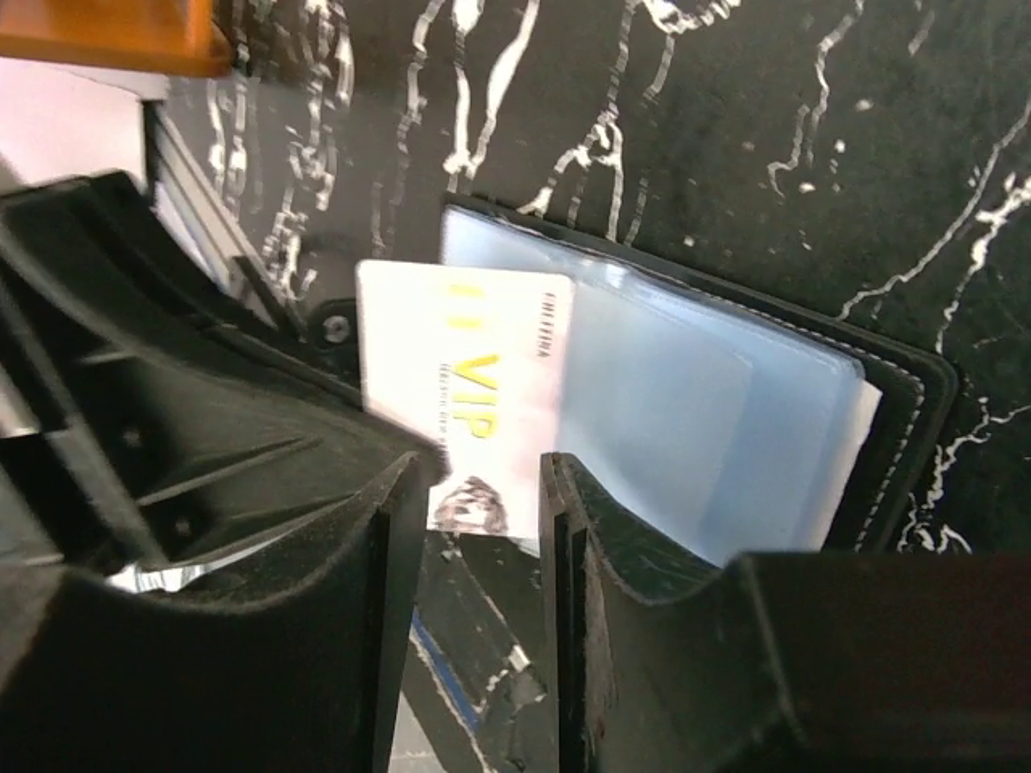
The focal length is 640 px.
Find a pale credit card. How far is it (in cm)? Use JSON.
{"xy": [463, 345], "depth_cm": 16.6}
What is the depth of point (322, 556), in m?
0.09
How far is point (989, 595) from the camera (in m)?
0.03
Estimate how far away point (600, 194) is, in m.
0.17
